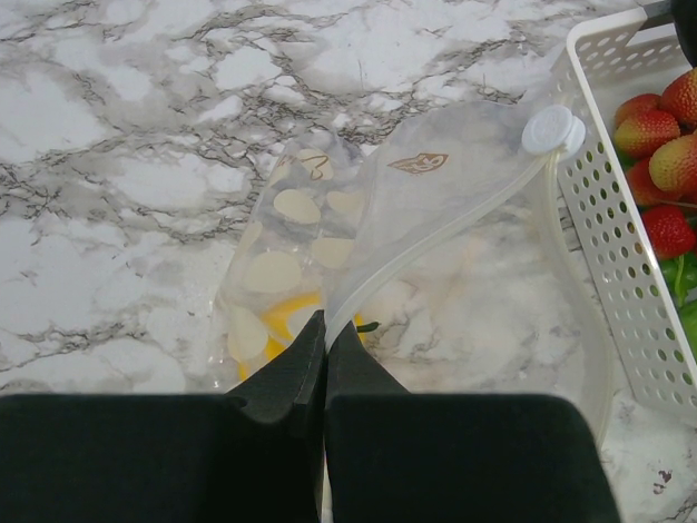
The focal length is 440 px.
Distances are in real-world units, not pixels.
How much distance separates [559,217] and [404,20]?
22.5 centimetres

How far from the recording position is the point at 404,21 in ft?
1.303

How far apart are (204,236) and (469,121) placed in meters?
0.246

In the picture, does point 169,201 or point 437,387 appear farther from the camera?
point 169,201

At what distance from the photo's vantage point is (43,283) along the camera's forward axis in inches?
13.89

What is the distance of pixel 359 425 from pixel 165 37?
45.0 cm

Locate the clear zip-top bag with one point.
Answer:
(438, 249)

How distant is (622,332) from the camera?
1.078 feet

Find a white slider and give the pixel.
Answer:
(551, 129)

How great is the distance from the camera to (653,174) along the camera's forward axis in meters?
0.277

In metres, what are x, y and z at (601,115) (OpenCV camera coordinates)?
(0.224, -0.130, 0.382)

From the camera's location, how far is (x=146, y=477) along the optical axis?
0.096 ft

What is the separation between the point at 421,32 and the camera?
39.5 cm

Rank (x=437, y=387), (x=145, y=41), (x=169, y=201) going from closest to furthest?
1. (x=437, y=387)
2. (x=169, y=201)
3. (x=145, y=41)

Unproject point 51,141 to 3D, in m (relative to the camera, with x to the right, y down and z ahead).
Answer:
(-0.255, -0.103, 0.374)

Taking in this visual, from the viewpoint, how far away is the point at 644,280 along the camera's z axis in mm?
287

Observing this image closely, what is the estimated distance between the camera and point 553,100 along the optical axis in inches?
13.41

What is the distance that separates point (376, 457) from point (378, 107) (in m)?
0.383

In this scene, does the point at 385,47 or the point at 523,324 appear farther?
the point at 385,47
